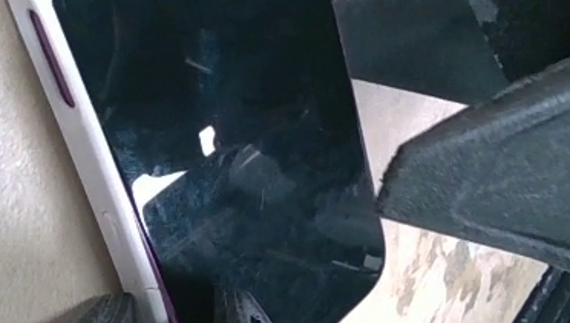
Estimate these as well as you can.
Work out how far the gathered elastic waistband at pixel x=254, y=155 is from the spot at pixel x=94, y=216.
Not in view.
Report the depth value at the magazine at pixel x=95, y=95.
Can't see any magazine.
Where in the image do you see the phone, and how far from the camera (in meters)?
x=209, y=49, 0.13 meters
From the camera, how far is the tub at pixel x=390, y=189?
Tub not found.
